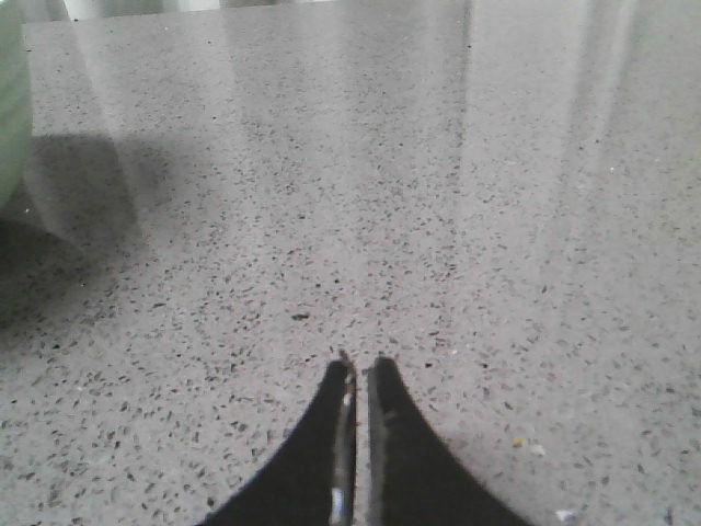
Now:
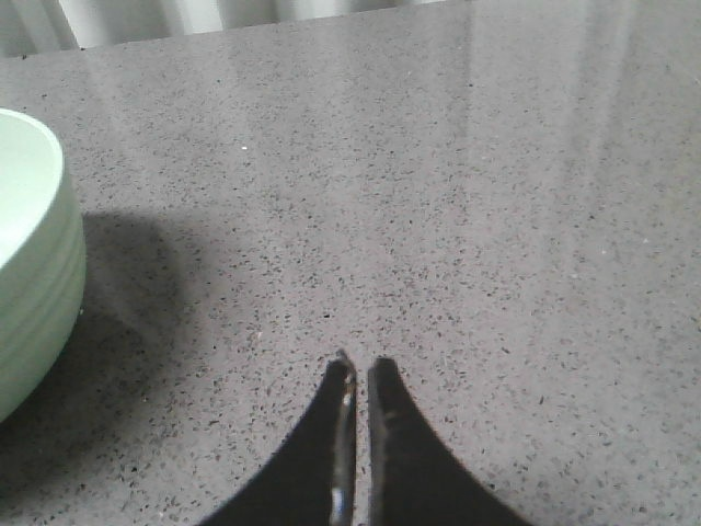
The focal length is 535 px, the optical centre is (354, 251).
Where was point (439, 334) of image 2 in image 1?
[428, 233]
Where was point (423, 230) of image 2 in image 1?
[414, 151]
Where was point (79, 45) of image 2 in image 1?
[71, 17]
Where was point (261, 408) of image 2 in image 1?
[216, 293]
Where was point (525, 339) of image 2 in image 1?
[525, 237]
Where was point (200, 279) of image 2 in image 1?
[165, 187]
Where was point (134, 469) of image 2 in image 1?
[56, 346]
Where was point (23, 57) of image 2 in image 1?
hidden
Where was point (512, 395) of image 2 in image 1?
[510, 284]
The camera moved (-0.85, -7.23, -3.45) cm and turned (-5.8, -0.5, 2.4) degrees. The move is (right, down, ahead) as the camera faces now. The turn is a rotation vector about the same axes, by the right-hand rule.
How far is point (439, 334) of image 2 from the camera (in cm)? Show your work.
Match in image 1: (428, 233)
Lens distortion: small
Without the rotation = (428, 233) rotated by (5.8, 0.5, -2.4) degrees = (431, 175)
Parallax in y = 175 - 334 = -159 px
Pixels from centre = 175 - 251 = -76 px
Depth = (focal length · move down - pixels from centre · move ahead) / parallax = (535 · (-7.23) - (-76) · (-3.45)) / (-159) = (-3868.05 - 262.2) / (-159) = -4130.25 / (-159) = 26.0 cm
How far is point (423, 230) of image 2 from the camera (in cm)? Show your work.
Match in image 1: (414, 151)
Lens distortion: small
Without the rotation = (414, 151) rotated by (5.8, 0.5, -2.4) degrees = (415, 91)
Parallax in y = 91 - 230 = -139 px
Pixels from centre = 91 - 251 = -160 px
Depth = (focal length · move down - pixels from centre · move ahead) / parallax = (535 · (-7.23) - (-160) · (-3.45)) / (-139) = (-3868.05 - 552) / (-139) = -4420.05 / (-139) = 31.8 cm
